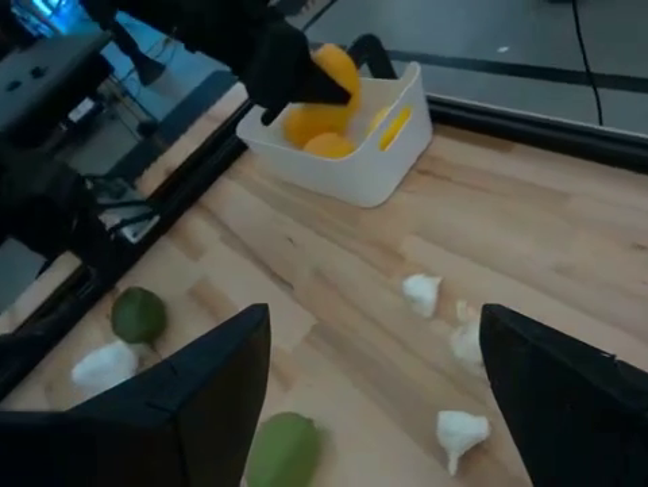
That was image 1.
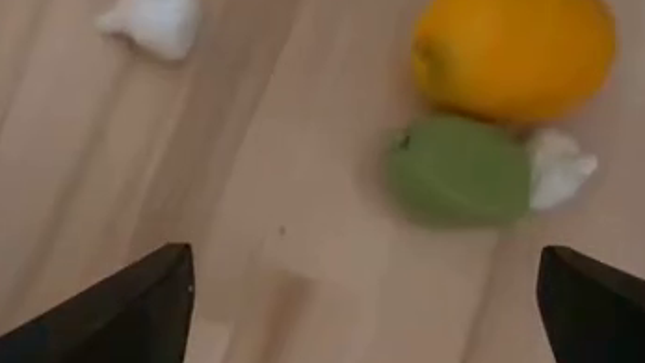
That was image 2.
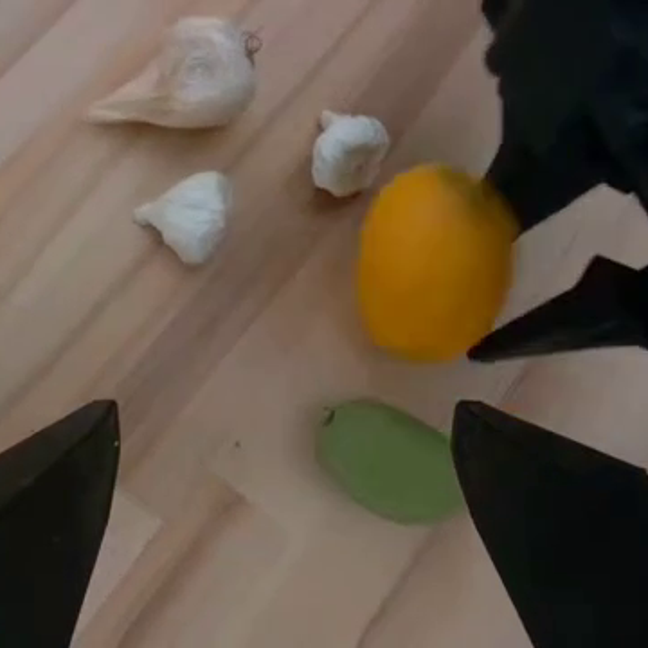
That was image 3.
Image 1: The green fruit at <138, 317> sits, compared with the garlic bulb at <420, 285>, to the left in the photo.
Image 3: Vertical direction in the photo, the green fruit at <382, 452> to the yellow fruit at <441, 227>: up.
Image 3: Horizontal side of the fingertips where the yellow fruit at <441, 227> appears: right
